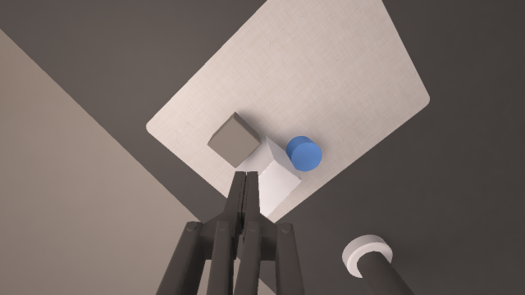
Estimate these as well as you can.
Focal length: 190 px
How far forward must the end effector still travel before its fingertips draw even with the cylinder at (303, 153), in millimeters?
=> The cylinder at (303, 153): 110 millimeters.
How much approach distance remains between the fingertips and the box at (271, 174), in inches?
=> Around 1.9 inches to go.
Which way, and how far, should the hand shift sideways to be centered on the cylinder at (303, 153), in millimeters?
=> Roughly 66 millimeters to the right for the cylinder at (303, 153).
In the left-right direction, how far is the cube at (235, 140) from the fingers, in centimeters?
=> Something like 2.2 centimeters to the left.
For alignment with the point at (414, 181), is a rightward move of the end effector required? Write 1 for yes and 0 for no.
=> 1
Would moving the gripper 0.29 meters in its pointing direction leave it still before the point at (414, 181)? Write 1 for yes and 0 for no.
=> 0
